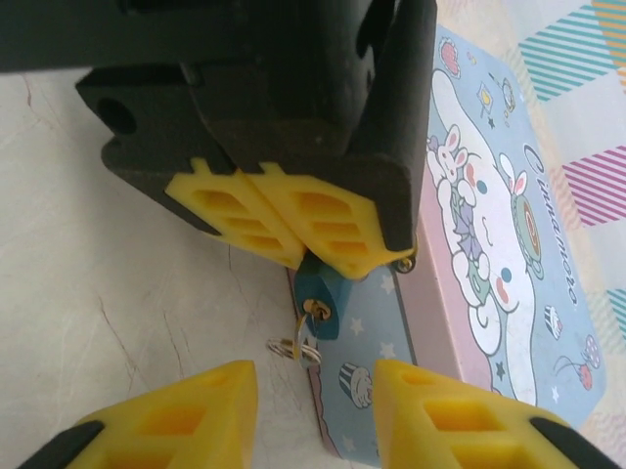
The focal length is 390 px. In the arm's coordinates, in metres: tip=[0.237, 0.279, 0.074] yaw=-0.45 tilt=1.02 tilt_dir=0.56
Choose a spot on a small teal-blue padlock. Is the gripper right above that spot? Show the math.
Small teal-blue padlock: pixel (318, 293)
Going straight down, the gripper lands at: (200, 378)
Offset right in the picture ≈ 0.002 m
Offset up in the picture ≈ 0.021 m
Picture right, in the arm's axes = (cos(yaw), sin(yaw)) = (cos(-0.45), sin(-0.45)) = (0.900, -0.435)
Picture up, in the arm's axes = (-sin(yaw), cos(yaw)) = (0.435, 0.900)
Move = offset right × picture right + offset up × picture up = 0.002 × (0.900, -0.435) + 0.021 × (0.435, 0.900) = (0.011, 0.018) m
New position = tip + move = (0.237, 0.279) + (0.011, 0.018) = (0.248, 0.297) m
Distance to move = √(0.011² + 0.018²) = 0.021 m
Lined up (within 0.02 m)? 0.021 ≥ 0.02, so no
